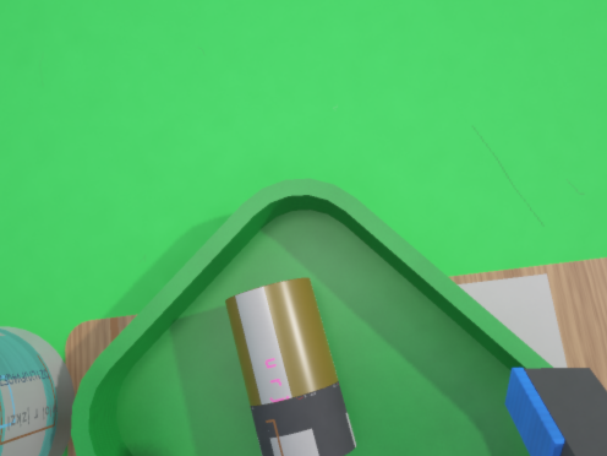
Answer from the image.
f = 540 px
> What is the direct line distance between the tray located at [384, 351] and the battery located at [289, 376]?
[A] 0.9 in
[B] 1.9 in
[C] 0.4 in
[B]
> From this vantage point, how far off is the battery located at [289, 376]?
[A] 3.4 in
[B] 7.2 in
[B]
> If I'm looking through this camera, how far away is point [376, 121]?
[A] 9.3 in
[B] 3.1 in
[C] 1.8 in
[D] 5.4 in
[A]
> I want to know how far point [251, 23] is from the camera.
[A] 40.9 in
[B] 83.8 in
[C] 20.0 in
[D] 9.8 in
[D]
> Estimate depth: the tray located at [384, 351].
[A] 5.1 in
[B] 14.2 in
[C] 8.5 in
[C]
